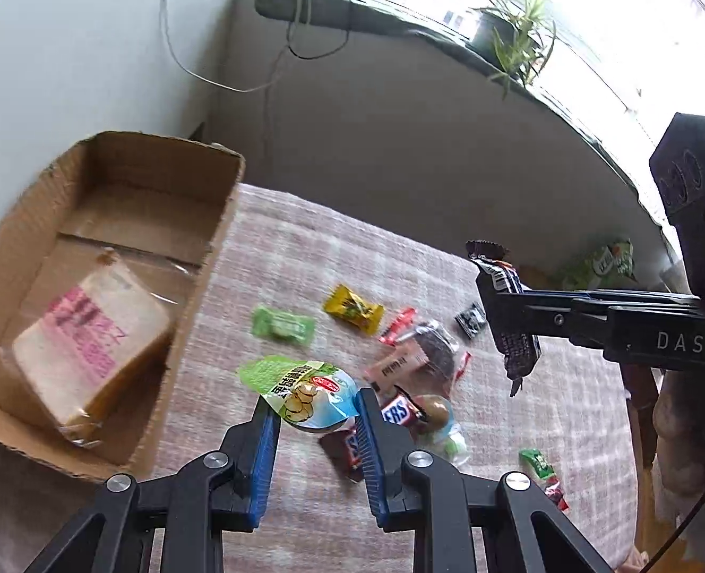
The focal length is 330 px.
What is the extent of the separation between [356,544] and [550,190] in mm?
858

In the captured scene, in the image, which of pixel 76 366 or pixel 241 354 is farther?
pixel 241 354

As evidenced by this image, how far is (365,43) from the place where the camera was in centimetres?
49.7

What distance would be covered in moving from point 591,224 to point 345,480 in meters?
0.970

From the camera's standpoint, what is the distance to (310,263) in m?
0.292

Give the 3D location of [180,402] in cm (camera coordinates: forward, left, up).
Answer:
(18.5, 11.3, -7.6)

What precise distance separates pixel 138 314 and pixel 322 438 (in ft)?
0.482

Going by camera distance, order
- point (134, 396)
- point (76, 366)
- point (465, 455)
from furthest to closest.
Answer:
1. point (465, 455)
2. point (134, 396)
3. point (76, 366)

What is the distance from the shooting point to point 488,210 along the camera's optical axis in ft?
2.592

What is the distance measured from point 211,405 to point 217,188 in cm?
19.1

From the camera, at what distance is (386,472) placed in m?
0.073

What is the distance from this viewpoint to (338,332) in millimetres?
264

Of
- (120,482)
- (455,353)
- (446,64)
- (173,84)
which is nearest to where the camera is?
(120,482)

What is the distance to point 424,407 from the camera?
24.0 centimetres

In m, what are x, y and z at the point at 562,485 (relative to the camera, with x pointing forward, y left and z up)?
(0.257, -0.242, -0.210)

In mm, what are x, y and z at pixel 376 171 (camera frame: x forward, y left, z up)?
(729, -60, 267)

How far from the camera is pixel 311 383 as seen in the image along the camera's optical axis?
10.7 cm

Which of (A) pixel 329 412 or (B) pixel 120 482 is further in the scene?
(A) pixel 329 412

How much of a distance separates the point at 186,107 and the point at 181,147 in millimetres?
330

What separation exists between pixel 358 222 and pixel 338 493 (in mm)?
264

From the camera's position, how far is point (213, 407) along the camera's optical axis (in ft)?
0.630

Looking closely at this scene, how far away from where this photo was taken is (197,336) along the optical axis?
0.216m

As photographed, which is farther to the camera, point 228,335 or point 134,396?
point 228,335
